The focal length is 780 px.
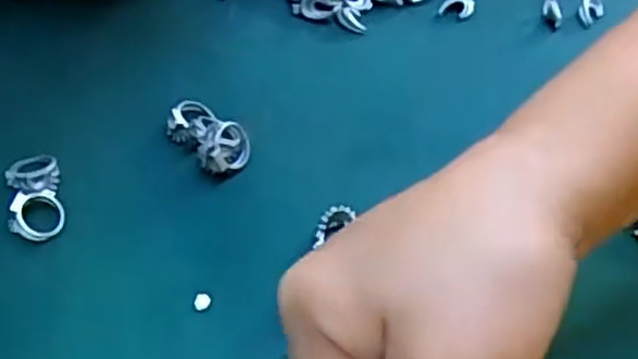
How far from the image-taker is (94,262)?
11.99 inches

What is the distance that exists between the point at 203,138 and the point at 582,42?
20.2 cm

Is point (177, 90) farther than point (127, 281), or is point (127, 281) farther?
point (177, 90)

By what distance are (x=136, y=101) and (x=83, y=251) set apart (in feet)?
0.273

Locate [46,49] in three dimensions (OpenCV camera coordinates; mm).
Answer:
(-132, -63, 364)

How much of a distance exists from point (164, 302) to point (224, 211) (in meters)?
0.049

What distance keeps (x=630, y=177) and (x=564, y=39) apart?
20.4cm

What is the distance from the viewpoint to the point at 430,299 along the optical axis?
0.643 ft

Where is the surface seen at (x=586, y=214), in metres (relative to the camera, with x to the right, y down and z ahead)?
(0.070, 0.009, 0.212)

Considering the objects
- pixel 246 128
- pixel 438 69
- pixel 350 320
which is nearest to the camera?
pixel 350 320

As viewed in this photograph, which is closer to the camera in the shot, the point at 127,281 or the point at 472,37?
the point at 127,281

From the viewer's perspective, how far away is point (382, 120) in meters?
0.369

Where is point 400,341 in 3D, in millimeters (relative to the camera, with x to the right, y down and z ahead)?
(20, 40, 198)

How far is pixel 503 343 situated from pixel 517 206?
3.5 cm

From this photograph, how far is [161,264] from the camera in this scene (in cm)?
30.8

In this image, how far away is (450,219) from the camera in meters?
0.207

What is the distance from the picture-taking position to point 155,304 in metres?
0.297

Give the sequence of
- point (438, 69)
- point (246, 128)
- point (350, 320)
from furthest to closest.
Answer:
point (438, 69)
point (246, 128)
point (350, 320)

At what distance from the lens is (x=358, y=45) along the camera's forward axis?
0.398 meters

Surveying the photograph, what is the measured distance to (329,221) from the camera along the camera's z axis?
318 mm

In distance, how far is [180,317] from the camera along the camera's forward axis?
0.967 ft

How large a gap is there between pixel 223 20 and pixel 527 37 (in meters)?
0.156

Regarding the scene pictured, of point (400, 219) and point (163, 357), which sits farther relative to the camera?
point (163, 357)
